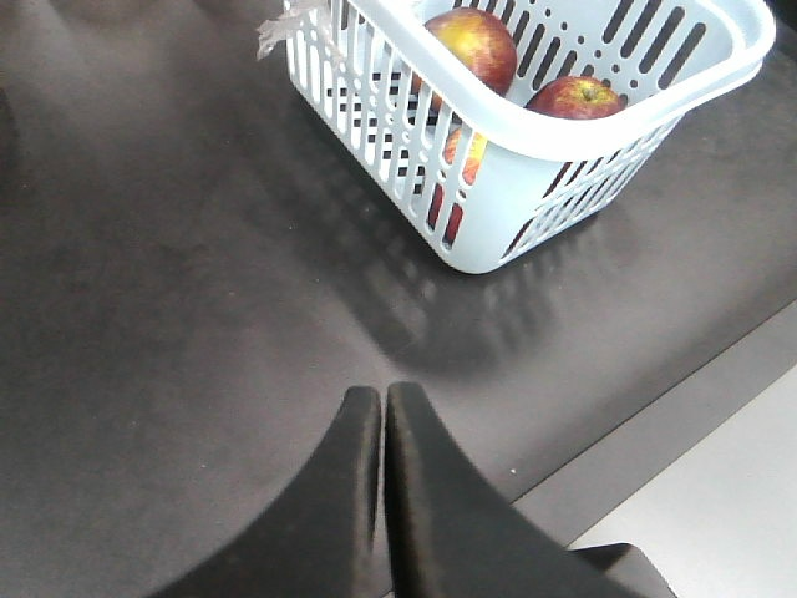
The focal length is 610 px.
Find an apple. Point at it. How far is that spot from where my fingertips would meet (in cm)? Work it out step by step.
Where the fingertips would meet: pixel (385, 432), depth ≈ 12.0 cm
Apple: pixel (579, 99), depth ≈ 38.8 cm
Forward = object depth - fingertip depth = 38.8 - 12.0 = 26.8 cm
Right of the fingertips ≈ 12.3 cm
Down from the fingertips ≈ -14.3 cm
Distance = √(forward² + right² + down²) = √(26.8² + 12.3² + (-14.3)²) = 32.8 cm
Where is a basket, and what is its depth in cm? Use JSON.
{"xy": [670, 55], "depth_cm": 37.7}
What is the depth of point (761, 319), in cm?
40.2
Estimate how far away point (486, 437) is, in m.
0.339
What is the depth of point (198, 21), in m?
0.503
